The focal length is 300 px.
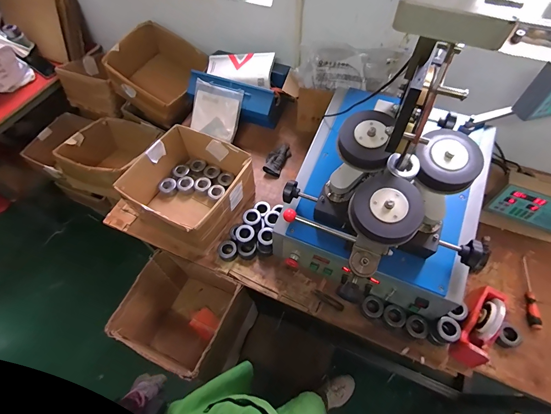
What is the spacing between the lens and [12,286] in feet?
5.12

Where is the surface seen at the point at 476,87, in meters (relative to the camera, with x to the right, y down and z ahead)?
(0.649, -0.383, 0.959)

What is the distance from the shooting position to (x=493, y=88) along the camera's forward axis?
3.053 ft

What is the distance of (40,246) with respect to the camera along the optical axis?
161.8 centimetres

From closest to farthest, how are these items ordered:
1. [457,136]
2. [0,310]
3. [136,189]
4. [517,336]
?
[457,136] < [517,336] < [136,189] < [0,310]

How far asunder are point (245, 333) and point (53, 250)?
1172 millimetres

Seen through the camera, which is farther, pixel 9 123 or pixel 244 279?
pixel 9 123

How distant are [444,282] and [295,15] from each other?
95.2 centimetres

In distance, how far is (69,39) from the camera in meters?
1.45

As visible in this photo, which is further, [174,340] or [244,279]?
[174,340]

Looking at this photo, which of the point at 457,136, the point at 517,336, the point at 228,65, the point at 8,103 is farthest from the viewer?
the point at 8,103

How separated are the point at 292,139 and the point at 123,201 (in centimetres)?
69.1

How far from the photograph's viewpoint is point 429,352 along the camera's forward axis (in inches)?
32.84

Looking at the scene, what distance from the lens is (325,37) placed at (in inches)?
38.29

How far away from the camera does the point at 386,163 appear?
2.050ft

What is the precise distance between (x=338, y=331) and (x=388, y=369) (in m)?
0.26

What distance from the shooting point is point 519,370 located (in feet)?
2.57

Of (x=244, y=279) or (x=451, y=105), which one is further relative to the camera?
(x=451, y=105)

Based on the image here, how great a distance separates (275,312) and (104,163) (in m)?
1.07

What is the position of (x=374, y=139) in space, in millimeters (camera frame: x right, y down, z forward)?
(212, -144, 636)

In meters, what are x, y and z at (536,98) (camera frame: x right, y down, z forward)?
(0.679, -0.281, 0.776)

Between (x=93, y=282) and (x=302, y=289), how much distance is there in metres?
1.35

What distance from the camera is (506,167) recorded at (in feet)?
3.50
